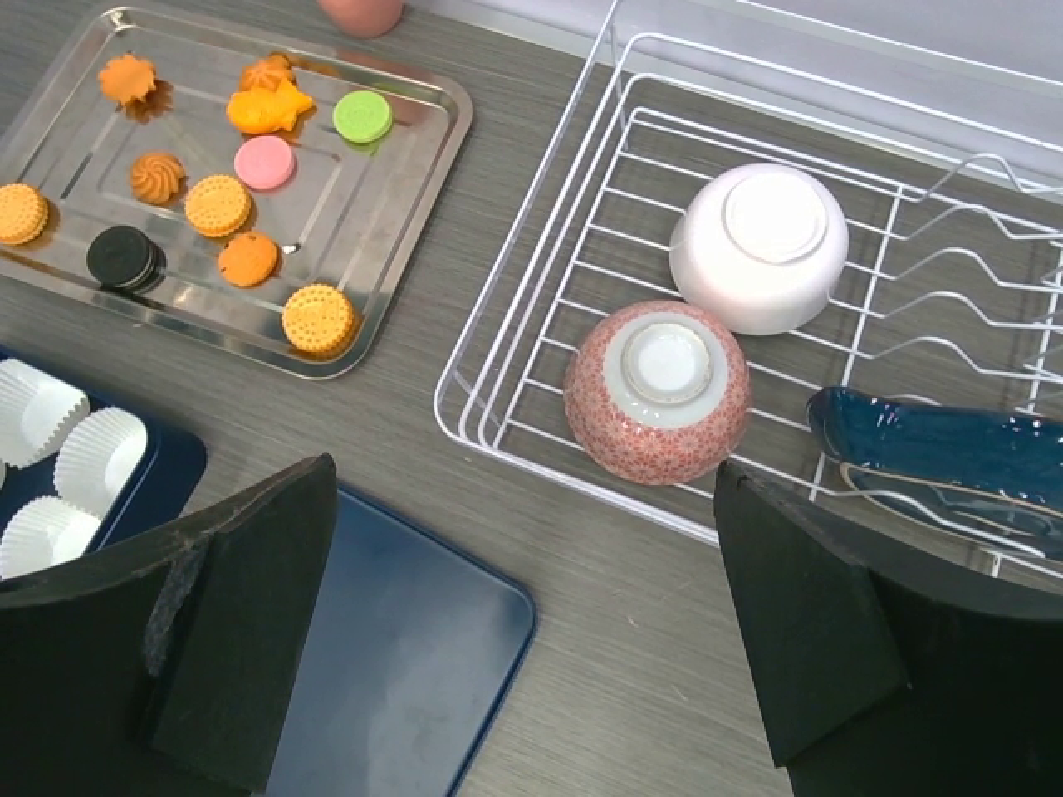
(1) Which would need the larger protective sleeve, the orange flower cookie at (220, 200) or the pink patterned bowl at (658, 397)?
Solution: the pink patterned bowl
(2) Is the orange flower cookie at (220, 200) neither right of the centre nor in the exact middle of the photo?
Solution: yes
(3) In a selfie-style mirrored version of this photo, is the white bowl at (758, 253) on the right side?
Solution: no
